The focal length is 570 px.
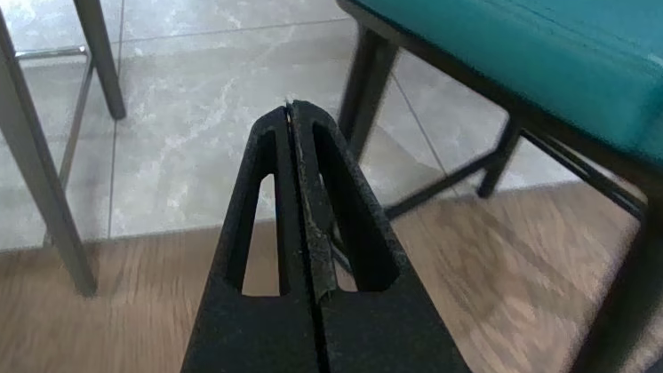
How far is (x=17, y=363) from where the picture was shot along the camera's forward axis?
0.76 meters

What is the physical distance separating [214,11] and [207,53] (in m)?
0.19

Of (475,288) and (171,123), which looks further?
(171,123)

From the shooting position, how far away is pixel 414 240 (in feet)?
3.18

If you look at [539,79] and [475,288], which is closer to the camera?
[539,79]

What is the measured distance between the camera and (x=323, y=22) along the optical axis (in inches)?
54.98

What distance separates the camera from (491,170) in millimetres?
976

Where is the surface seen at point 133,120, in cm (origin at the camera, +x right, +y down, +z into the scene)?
(-40.2, -13.3, 111.4)

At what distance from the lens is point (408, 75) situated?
50.09 inches

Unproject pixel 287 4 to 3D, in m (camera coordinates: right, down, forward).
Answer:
(-0.117, -0.467, 1.450)

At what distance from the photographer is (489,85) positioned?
15.23 inches

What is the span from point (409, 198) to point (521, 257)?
232 millimetres

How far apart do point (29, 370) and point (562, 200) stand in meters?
0.88

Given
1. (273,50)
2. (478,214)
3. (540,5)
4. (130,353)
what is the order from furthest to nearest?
(273,50) → (478,214) → (130,353) → (540,5)

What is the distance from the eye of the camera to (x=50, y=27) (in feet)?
4.35

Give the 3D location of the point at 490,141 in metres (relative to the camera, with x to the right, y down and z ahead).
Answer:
(0.290, -0.087, 1.134)

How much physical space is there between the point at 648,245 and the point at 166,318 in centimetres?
63.7

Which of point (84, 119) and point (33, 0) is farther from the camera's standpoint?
point (33, 0)

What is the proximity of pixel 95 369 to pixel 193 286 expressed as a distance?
18.2 cm

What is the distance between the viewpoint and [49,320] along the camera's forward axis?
0.81 m

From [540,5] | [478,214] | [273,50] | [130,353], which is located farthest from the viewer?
[273,50]

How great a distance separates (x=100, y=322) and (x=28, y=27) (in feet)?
2.90

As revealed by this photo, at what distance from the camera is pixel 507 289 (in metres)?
0.92
